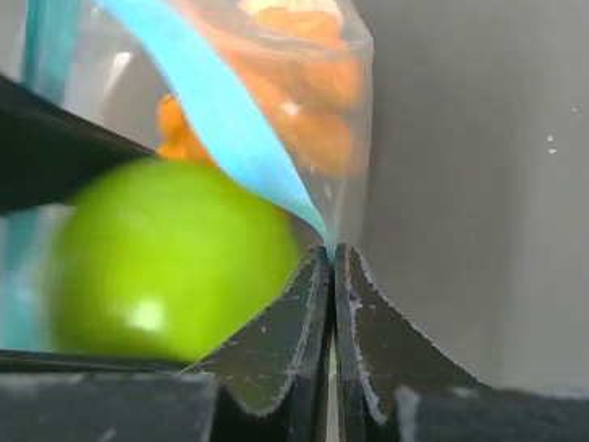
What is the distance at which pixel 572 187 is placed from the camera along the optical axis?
23.7 cm

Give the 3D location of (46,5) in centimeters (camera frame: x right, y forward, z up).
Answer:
(-6.8, 17.6, 6.0)

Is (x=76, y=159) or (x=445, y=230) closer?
(x=76, y=159)

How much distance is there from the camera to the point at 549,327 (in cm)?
23.2

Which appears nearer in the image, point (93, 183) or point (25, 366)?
point (25, 366)

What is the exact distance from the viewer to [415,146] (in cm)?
26.6

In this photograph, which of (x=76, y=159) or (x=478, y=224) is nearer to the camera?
(x=76, y=159)

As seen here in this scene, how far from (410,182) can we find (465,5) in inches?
3.26

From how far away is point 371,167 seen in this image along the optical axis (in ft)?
0.892

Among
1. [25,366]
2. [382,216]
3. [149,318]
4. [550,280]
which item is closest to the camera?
[25,366]

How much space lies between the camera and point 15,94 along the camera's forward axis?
0.174 metres

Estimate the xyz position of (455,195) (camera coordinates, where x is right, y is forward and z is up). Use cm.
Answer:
(6.6, 25.5, 1.1)

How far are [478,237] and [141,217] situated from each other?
135mm

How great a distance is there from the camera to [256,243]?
181 mm

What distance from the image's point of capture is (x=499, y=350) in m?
0.238

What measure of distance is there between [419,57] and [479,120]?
1.60 inches

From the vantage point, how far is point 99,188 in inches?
7.52

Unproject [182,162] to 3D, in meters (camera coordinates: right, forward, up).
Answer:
(-0.033, 0.193, 0.018)

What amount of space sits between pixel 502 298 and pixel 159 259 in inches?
5.34

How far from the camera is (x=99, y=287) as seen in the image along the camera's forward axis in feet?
0.572

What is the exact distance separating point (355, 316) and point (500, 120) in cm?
17.7

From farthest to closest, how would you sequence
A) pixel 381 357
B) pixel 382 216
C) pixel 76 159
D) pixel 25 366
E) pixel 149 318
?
pixel 382 216
pixel 76 159
pixel 149 318
pixel 25 366
pixel 381 357

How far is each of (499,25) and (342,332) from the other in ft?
0.679
